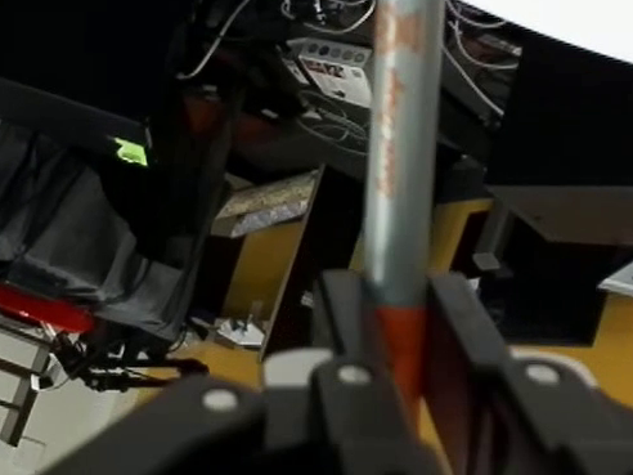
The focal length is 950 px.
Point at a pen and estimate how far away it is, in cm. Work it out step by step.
Location: (407, 75)
Edge pixels: (371, 123), (436, 127)
Size in the image = √((436 - 371)² + (127 - 123)²) = 65 px
Real size ≈ 1.1 cm
Depth = focal length · real size / size in the image = 950 · 1.1 / 65 = 16.1 cm
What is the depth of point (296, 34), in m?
2.444
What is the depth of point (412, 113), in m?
0.159
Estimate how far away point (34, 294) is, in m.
2.149
